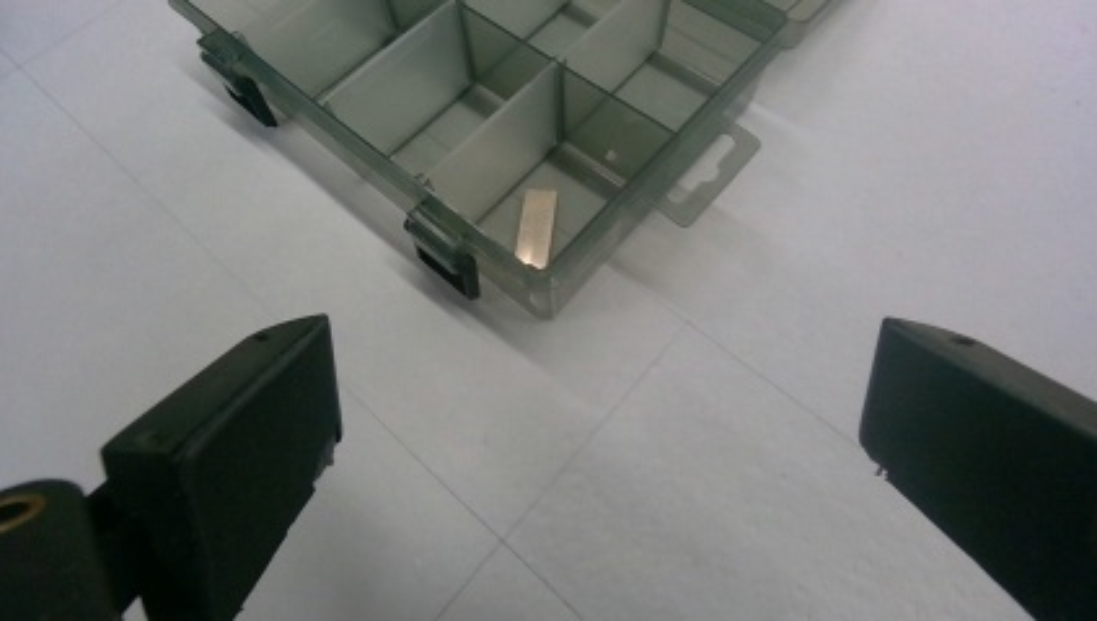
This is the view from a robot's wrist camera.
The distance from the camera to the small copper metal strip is 20.1 centimetres.
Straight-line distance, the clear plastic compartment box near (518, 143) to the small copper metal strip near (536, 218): 2.7 centimetres.
